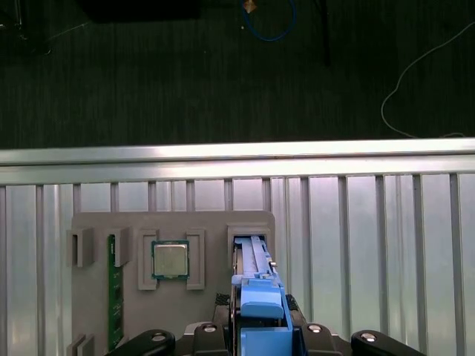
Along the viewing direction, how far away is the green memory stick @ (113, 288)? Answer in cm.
27.5 cm
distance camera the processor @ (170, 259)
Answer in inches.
11.1 in
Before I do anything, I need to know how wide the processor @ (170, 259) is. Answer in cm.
3.5 cm
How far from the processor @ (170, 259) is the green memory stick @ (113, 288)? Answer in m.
0.058 m
